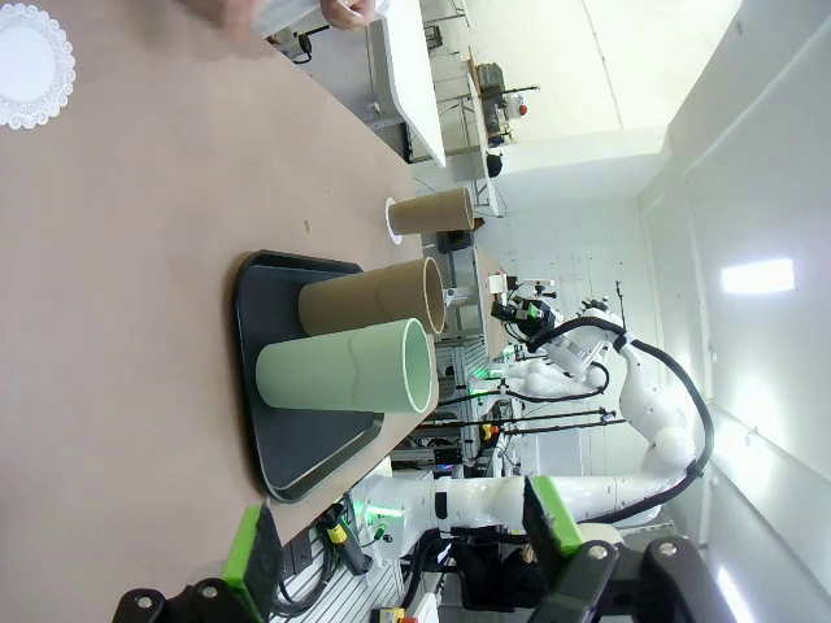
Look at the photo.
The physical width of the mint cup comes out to 0.071 m.
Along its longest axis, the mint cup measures 0.171 m.
